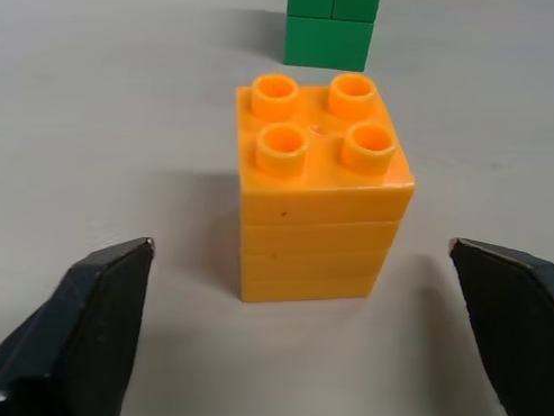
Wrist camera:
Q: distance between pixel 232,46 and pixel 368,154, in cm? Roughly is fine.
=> 11cm
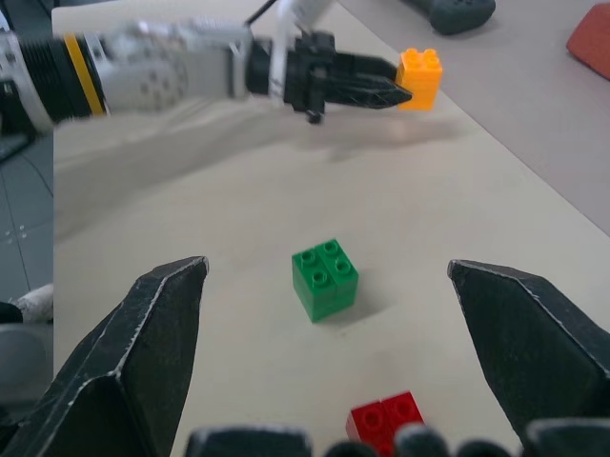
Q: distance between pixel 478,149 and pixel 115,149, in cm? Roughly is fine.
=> 33cm
